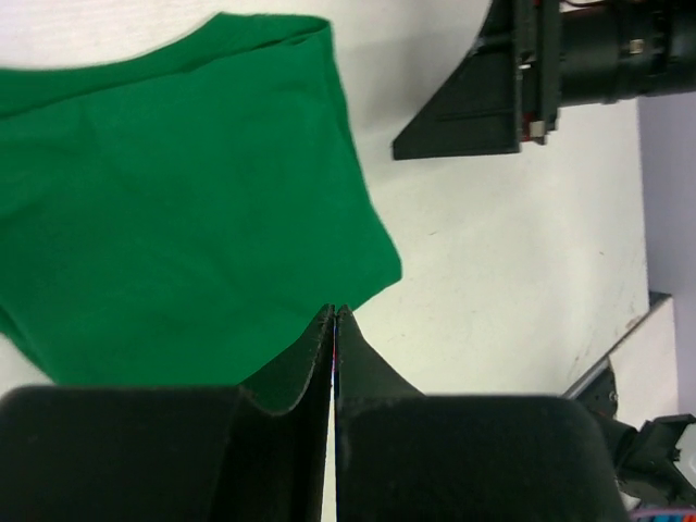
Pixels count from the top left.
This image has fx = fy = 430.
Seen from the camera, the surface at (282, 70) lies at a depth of 266 mm.
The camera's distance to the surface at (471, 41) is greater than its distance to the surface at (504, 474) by 345 mm.
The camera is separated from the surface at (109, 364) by 230 mm.
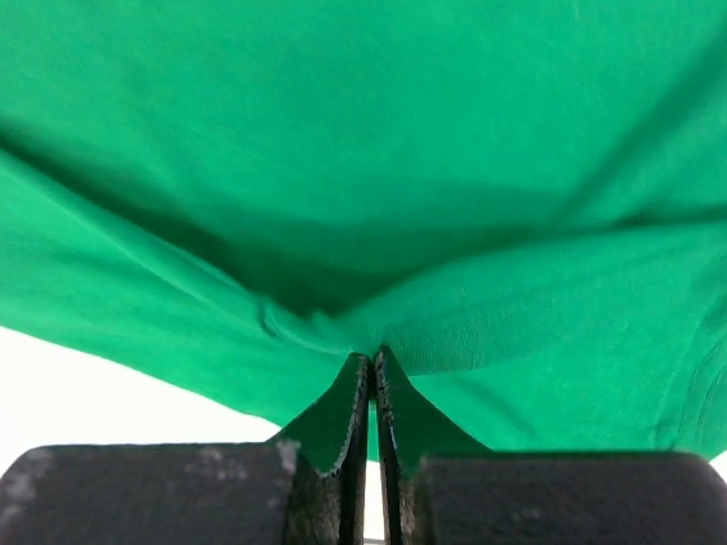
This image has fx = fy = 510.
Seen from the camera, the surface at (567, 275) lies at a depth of 208 mm.
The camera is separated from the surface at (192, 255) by 220 mm.
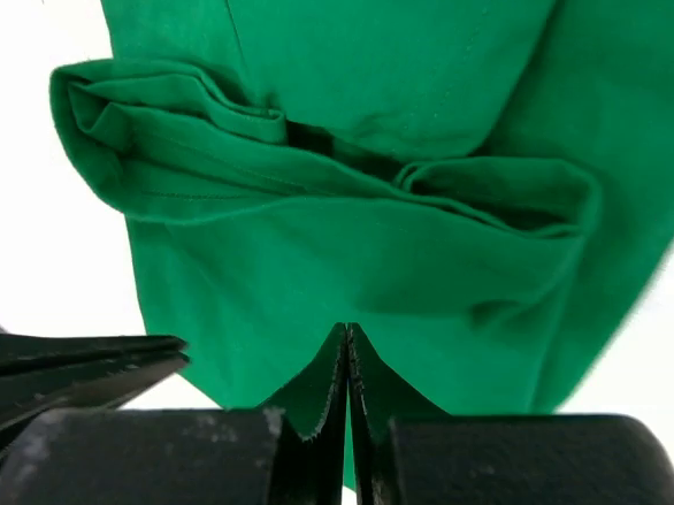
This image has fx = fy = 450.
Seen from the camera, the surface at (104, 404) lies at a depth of 150 mm.
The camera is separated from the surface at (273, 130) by 153 mm.
